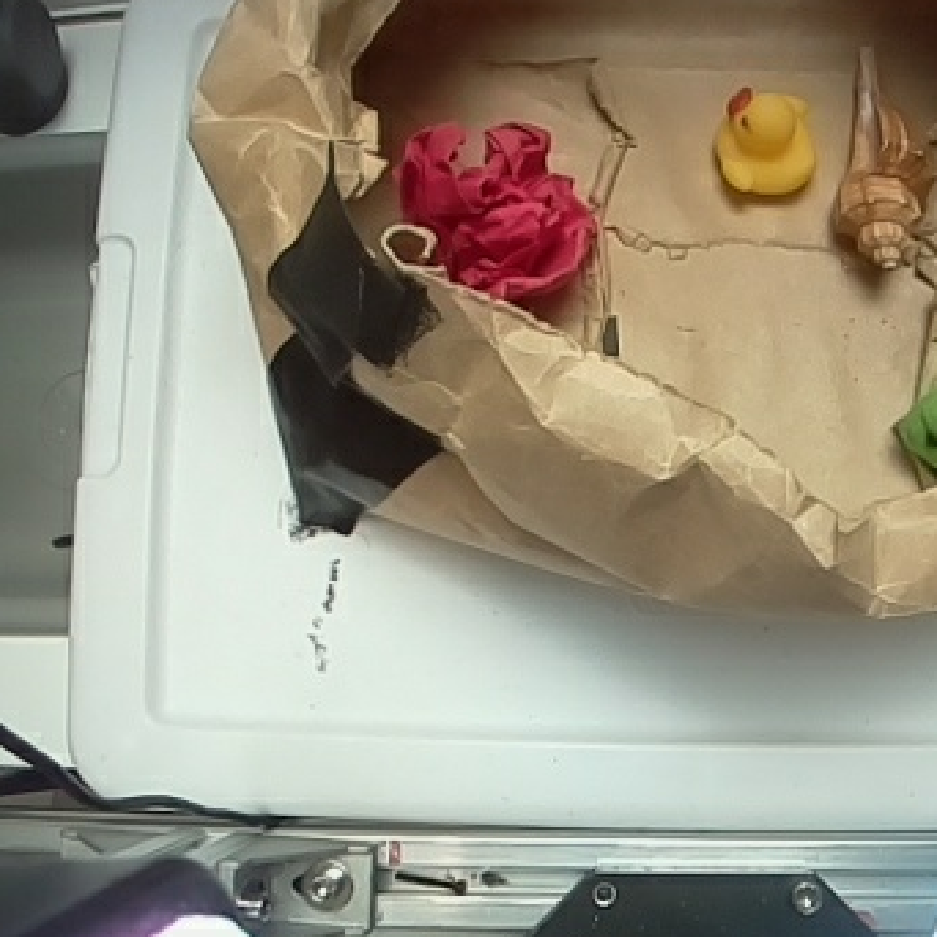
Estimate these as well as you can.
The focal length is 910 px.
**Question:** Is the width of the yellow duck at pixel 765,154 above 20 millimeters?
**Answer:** Yes.

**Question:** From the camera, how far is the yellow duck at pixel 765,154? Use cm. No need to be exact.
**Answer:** 29 centimeters.

